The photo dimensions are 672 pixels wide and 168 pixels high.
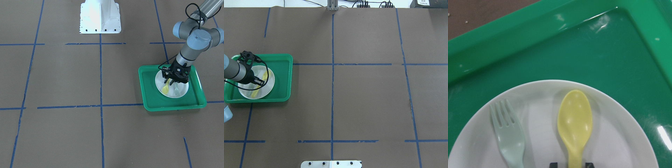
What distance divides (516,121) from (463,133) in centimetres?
4.5

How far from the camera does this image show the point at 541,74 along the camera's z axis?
17.2cm

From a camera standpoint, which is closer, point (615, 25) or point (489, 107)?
point (489, 107)

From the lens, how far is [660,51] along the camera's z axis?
0.562ft

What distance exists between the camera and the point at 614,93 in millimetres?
169

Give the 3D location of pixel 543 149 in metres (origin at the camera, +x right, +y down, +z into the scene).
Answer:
(-0.016, 0.061, 0.154)

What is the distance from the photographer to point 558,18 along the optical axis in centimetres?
16.2

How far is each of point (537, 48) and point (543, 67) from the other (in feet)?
0.07

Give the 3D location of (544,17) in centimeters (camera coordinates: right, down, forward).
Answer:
(-1.5, -6.4, 15.4)

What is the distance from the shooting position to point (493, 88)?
169mm

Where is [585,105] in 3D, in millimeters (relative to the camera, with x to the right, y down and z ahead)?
(24, 19, 154)

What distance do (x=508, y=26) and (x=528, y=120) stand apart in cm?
8.9

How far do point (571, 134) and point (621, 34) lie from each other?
12.1 centimetres

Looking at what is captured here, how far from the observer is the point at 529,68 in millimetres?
173

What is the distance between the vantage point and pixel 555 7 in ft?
0.50

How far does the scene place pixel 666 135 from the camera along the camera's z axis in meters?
0.16

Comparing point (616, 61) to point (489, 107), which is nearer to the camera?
point (489, 107)

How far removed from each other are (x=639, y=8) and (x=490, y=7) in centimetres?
16.6

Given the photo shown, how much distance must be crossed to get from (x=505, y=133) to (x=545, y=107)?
4.4cm

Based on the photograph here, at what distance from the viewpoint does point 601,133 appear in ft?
0.51
